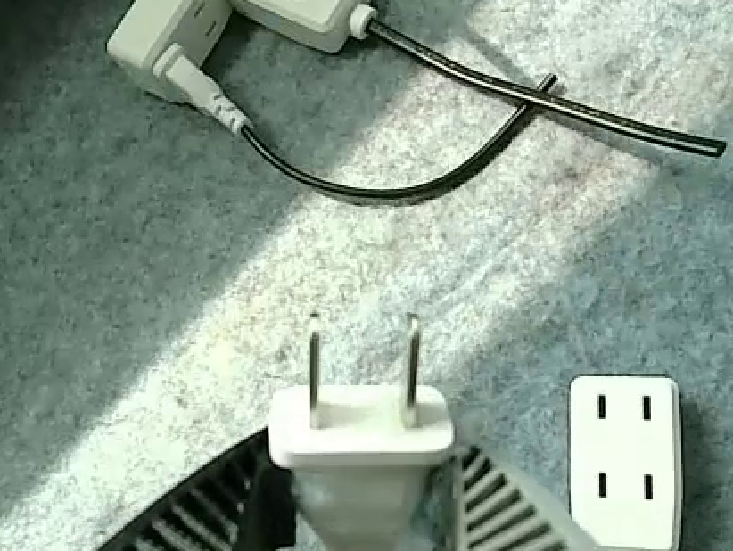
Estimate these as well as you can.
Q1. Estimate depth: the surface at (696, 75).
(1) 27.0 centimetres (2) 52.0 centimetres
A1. 1

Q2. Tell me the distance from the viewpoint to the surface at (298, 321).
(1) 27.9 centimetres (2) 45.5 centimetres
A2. 1

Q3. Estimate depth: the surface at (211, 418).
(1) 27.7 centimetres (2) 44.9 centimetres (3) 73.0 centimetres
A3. 1

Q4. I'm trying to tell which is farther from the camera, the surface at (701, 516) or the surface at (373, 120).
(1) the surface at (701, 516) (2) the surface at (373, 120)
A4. 2

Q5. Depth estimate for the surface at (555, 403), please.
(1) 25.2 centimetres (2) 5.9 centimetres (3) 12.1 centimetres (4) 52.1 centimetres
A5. 1

